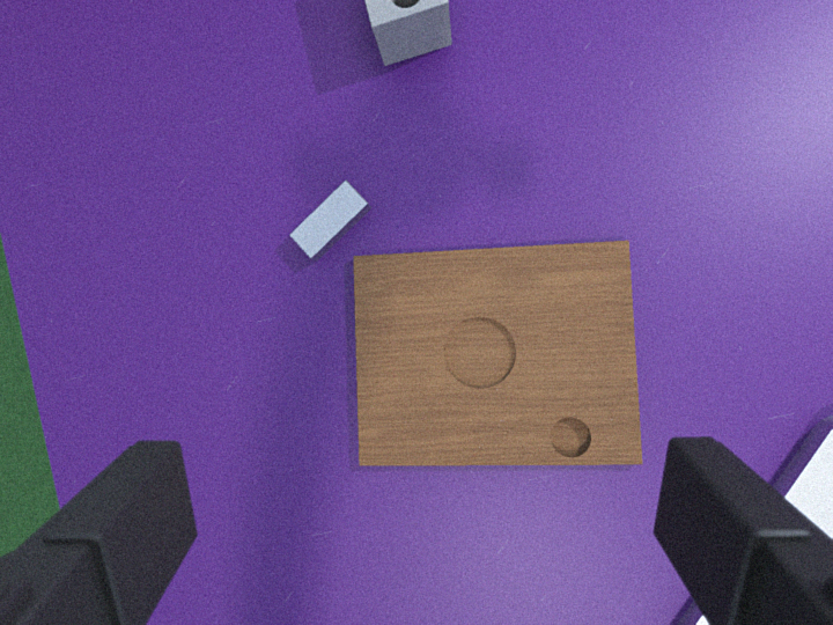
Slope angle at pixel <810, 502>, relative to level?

~0 degrees

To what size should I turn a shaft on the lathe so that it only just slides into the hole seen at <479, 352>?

~0.05 m

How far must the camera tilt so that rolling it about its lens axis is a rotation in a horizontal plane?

~8 degrees

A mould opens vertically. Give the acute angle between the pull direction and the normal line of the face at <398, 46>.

~90 degrees

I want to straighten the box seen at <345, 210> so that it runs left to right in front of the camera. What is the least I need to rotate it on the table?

~43 degrees

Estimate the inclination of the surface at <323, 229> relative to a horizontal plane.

~0 degrees

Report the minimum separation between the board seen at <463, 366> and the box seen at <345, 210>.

~0.02 m

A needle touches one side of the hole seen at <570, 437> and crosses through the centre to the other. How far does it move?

~0.03 m

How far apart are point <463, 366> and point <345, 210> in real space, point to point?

~0.15 m

